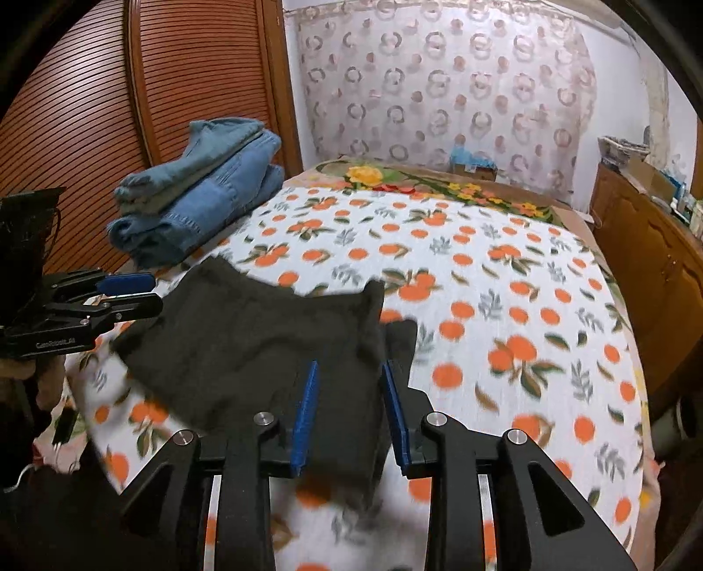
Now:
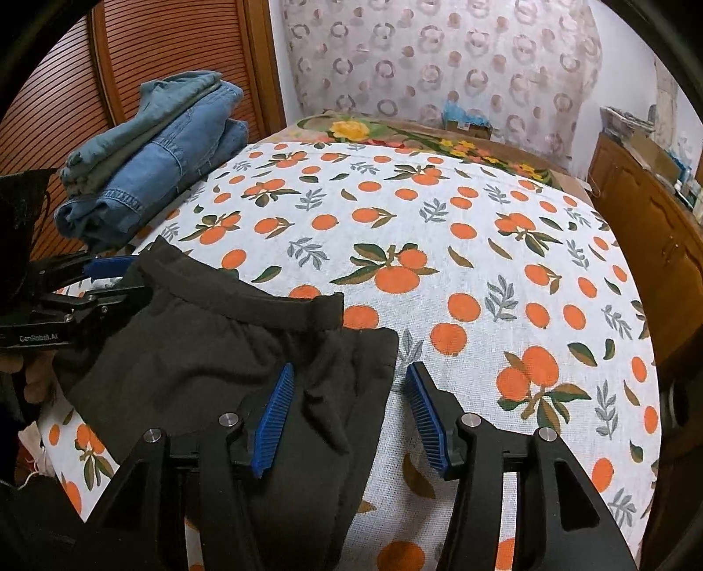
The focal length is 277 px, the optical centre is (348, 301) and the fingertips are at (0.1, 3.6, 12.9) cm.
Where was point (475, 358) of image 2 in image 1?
[471, 342]
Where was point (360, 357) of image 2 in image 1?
[392, 340]
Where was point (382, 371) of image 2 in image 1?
[406, 346]
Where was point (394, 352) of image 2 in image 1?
[414, 335]
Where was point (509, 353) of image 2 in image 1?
[496, 339]
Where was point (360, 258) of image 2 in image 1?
[386, 279]
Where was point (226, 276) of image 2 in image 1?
[283, 290]
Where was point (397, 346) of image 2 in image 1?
[416, 335]
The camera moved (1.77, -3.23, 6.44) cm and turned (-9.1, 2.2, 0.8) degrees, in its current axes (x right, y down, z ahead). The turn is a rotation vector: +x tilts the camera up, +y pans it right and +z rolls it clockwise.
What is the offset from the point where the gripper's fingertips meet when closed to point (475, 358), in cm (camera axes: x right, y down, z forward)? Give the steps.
In image 1: (471, 342)
Lens distortion: small
With the camera's turn undone = (471, 342) rotated by (9.1, -2.2, -0.8) degrees = (458, 296)
Disparity in y = 296 - 358 = -62 px
Pixels from centre = 296 - 301 = -5 px
Depth = (focal length * move down - pixels from centre * move ahead) / disparity = (277 * (-3.23) - (-5) * 6.44) / (-62) = (-894.71 - (-32.2)) / (-62) = -862.51 / (-62) = 13.9 cm
Right of the camera ≈ 7.0 cm
Down from the camera ≈ 3.1 cm
From the fingertips = (right, down, depth) - fingertips = (7.0, 3.1, 13.9) - (0.1, 3.6, 12.9) = (6.9, -0.5, 1.0) cm
Is that point where the fingertips would close? no
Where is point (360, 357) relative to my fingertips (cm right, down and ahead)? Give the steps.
In image 1: (392, 340)
Lens distortion: small
With the camera's turn undone = (392, 340) rotated by (9.1, -2.2, -0.8) degrees = (381, 295)
Disparity in y = 295 - 357 = -62 px
Pixels from centre = 295 - 301 = -6 px
Depth = (focal length * move down - pixels from centre * move ahead) / disparity = (277 * (-3.23) - (-6) * 6.44) / (-62) = (-894.71 - (-38.64)) / (-62) = -856.07 / (-62) = 13.8 cm
Right of the camera = (x - centre x) * depth / focal length = (360 - 348) * 13.8 / 277 = 0.6 cm
Down from the camera = (y - centre y) * depth / focal length = (357 - 301) * 13.8 / 277 = 2.8 cm
From the fingertips = (right, down, depth) - fingertips = (0.6, 2.8, 13.8) - (0.1, 3.6, 12.9) = (0.5, -0.8, 0.9) cm
Is that point where the fingertips would close? maybe
